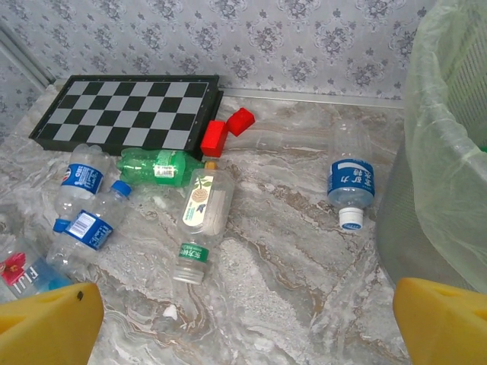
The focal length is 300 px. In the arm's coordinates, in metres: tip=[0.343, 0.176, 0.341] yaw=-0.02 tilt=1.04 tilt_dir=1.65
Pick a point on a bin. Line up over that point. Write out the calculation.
Bin: at (448, 137)
Going straight down, the gripper lands at: (295, 355)
Error right in the picture ~ 0.101 m
Error up in the picture ~ 0.081 m
Picture right, in the arm's axes = (cos(yaw), sin(yaw)) = (cos(-0.02), sin(-0.02)) = (1.000, -0.020)
Picture up, in the arm's axes = (-sin(yaw), cos(yaw)) = (0.020, 1.000)
Move = error right * picture right + error up * picture up = 0.101 * (1.000, -0.020) + 0.081 * (0.020, 1.000) = (0.103, 0.079) m
New position = tip + move = (0.343, 0.176) + (0.103, 0.079) = (0.446, 0.255) m
Length of the move = sqrt(0.103**2 + 0.079**2) = 0.130 m
Already lined up (within 0.02 m)? 0.130 >= 0.02, so no
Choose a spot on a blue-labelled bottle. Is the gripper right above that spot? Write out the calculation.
Blue-labelled bottle: at (351, 181)
Going straight down, the gripper lands at: (295, 355)
Error right in the picture ~ 0.098 m
Error up in the picture ~ 0.195 m
Picture right, in the arm's axes = (cos(yaw), sin(yaw)) = (cos(-0.02), sin(-0.02)) = (1.000, -0.020)
Picture up, in the arm's axes = (-sin(yaw), cos(yaw)) = (0.020, 1.000)
Move = error right * picture right + error up * picture up = 0.098 * (1.000, -0.020) + 0.195 * (0.020, 1.000) = (0.102, 0.193) m
New position = tip + move = (0.343, 0.176) + (0.102, 0.193) = (0.445, 0.369) m
Length of the move = sqrt(0.102**2 + 0.193**2) = 0.218 m
Lined up (within 0.02 m)? 0.218 >= 0.02, so no
